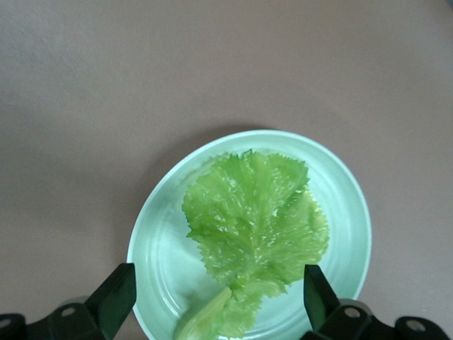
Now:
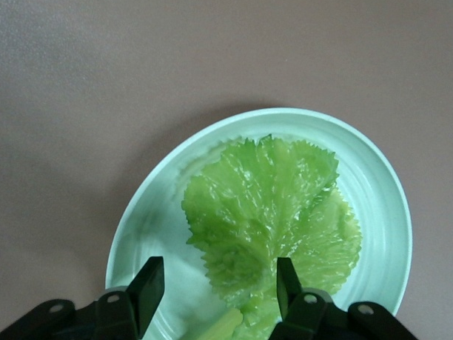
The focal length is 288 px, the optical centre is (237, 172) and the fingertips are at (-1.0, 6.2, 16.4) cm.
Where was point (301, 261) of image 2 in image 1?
[279, 249]
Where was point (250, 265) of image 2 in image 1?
[236, 252]
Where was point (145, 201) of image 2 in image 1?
[154, 206]
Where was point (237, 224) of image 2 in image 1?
[226, 221]
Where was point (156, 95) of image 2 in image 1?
[159, 123]
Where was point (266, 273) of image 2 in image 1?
[250, 259]
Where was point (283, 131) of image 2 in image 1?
[262, 146]
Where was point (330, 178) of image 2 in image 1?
[301, 182]
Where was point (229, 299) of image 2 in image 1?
[219, 278]
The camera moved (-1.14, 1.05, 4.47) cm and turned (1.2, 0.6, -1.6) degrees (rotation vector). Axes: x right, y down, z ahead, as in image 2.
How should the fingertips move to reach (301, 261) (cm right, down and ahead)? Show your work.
Same point in image 1: (279, 249)
Lens distortion: small
With the camera's turn undone = (279, 249) rotated by (-1.2, -0.6, 1.6) degrees = (274, 256)
Parallax in x = 274 - 301 = -27 px
Pixels from centre = 274 - 237 = 37 px
Depth = (focal length * move right - pixels from centre * move ahead) / parallax = (288 * (-1.14) - 37 * 4.47) / (-27) = (-328.32 - 165.39) / (-27) = -493.71 / (-27) = 18.3 cm
Right of the camera = (x - centre x) * depth / focal length = (301 - 237) * 18.3 / 288 = 4.1 cm
Down from the camera = (y - centre y) * depth / focal length = (261 - 172) * 18.3 / 288 = 5.7 cm
From the fingertips = (right, down, depth) - fingertips = (4.1, 5.7, 18.3) - (-1.0, 6.2, 16.4) = (5.1, -0.5, 1.9) cm
Between the fingers? no
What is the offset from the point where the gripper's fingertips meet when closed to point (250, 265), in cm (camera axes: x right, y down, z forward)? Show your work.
Same point in image 1: (236, 252)
Lens distortion: small
With the camera's turn undone = (236, 252) rotated by (-1.2, -0.6, 1.6) degrees = (231, 258)
Parallax in x = 231 - 250 = -19 px
Pixels from centre = 231 - 237 = -6 px
Depth = (focal length * move right - pixels from centre * move ahead) / parallax = (288 * (-1.14) - (-6) * 4.47) / (-19) = (-328.32 - (-26.82)) / (-19) = -301.5 / (-19) = 15.9 cm
Right of the camera = (x - centre x) * depth / focal length = (250 - 237) * 15.9 / 288 = 0.7 cm
Down from the camera = (y - centre y) * depth / focal length = (265 - 172) * 15.9 / 288 = 5.1 cm
From the fingertips = (right, down, depth) - fingertips = (0.7, 5.1, 15.9) - (-1.0, 6.2, 16.4) = (1.7, -1.1, -0.5) cm
Between the fingers? maybe
